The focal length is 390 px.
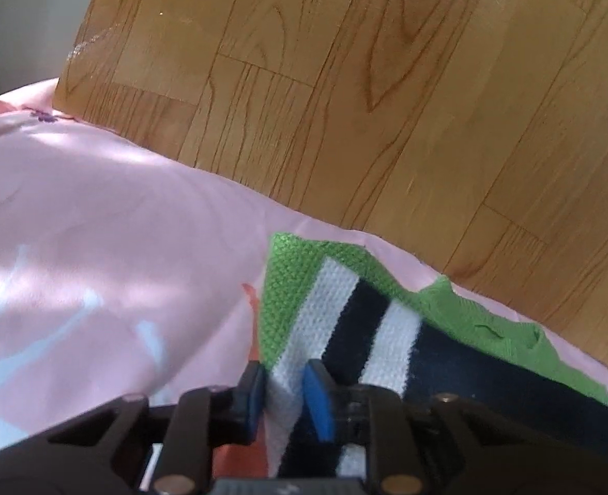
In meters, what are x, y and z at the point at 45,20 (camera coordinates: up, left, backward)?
(0.244, 0.262, -0.280)

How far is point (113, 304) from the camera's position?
0.165 metres

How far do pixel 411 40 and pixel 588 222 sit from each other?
9.50 inches

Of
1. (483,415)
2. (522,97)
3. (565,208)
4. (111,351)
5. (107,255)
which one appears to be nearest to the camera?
(483,415)

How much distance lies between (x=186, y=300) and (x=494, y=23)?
0.306 m

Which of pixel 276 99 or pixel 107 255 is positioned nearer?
pixel 107 255

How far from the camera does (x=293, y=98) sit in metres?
0.306

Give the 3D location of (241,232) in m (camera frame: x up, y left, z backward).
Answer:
(0.011, 0.043, -0.263)

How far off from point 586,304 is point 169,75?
482mm

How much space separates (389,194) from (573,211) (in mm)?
188

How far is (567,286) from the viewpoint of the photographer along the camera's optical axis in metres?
0.339

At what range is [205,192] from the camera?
29.0 centimetres

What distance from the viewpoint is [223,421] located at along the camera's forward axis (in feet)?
0.303

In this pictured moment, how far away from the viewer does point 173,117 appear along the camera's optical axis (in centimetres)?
31.5

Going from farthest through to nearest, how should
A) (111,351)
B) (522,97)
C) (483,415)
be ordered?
(522,97), (111,351), (483,415)

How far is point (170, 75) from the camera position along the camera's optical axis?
30.1 centimetres

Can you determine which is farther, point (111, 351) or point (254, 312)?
point (254, 312)

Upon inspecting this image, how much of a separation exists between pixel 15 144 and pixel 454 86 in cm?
35.8

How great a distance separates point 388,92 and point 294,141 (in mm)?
89

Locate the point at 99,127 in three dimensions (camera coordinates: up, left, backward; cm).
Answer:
(11.5, 18.8, -31.1)

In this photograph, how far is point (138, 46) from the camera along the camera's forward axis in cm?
28.9

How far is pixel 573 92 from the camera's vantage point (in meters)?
0.255

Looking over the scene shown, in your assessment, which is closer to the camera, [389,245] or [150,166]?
[150,166]
